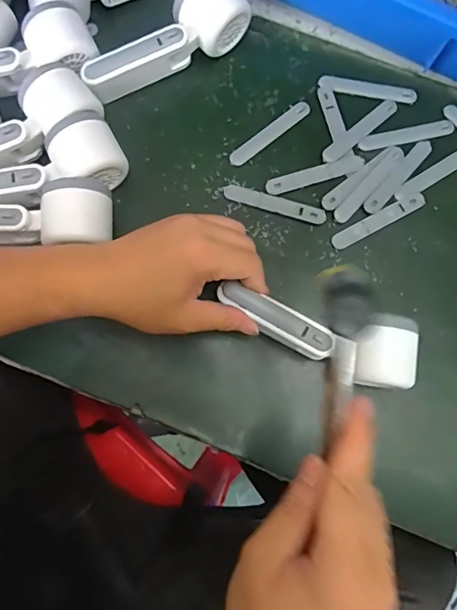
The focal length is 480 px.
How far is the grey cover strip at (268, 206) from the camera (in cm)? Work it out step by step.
Edges: (222, 189), (326, 219)
Real size ≈ 10.1 cm
Size in pixels = √((326 - 222)² + (219 - 189)²) = 108 px
Distance = focal length × real size / size in pixels = 480 × 10.1 / 108 = 44.9 cm
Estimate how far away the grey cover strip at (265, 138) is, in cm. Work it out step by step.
Edges: (230, 164), (308, 104)
Real size ≈ 9.5 cm
Size in pixels = √((308 - 230)² + (164 - 104)²) = 98 px
Distance = focal length × real size / size in pixels = 480 × 9.5 / 98 = 46.5 cm
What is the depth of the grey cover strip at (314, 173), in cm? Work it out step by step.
Edges: (266, 191), (362, 158)
Real size ≈ 9.6 cm
Size in pixels = √((362 - 266)² + (191 - 158)²) = 102 px
Distance = focal length × real size / size in pixels = 480 × 9.6 / 102 = 45.2 cm
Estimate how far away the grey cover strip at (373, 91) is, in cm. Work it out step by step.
Edges: (317, 82), (417, 98)
Real size ≈ 9.9 cm
Size in pixels = √((417 - 317)² + (98 - 82)²) = 101 px
Distance = focal length × real size / size in pixels = 480 × 9.9 / 101 = 47.0 cm
